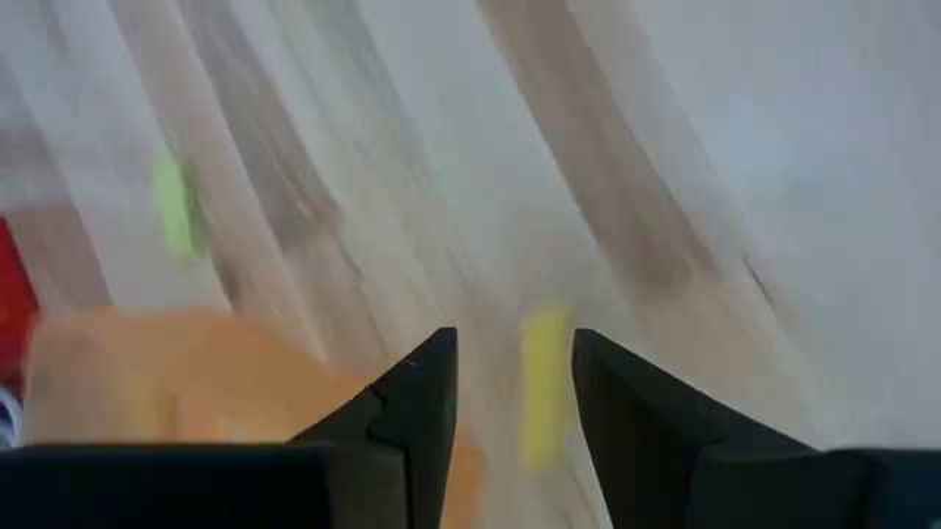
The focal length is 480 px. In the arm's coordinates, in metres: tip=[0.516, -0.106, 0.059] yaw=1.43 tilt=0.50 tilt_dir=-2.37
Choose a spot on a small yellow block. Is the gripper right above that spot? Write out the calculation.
Small yellow block: at (543, 384)
Spot straight below the gripper: (571, 310)
Offset right in the picture ≈ -0.009 m
Offset up in the picture ≈ -0.027 m
Picture right, in the arm's axes = (cos(yaw), sin(yaw)) = (cos(1.43), sin(1.43)) = (0.140, 0.990)
Picture up, in the arm's axes = (-sin(yaw), cos(yaw)) = (-0.990, 0.140)
Move = offset right · picture right + offset up · picture up = -0.009 · (0.140, 0.990) + (-0.027) · (-0.990, 0.140) = (0.025, -0.013) m
Target = tip + move = (0.516, -0.106) + (0.025, -0.013) = (0.541, -0.119) m
Distance to move = √(0.025² + (-0.013)²) = 0.028 m
Lined up (within 0.02 m)? 0.028 ≥ 0.02, so no
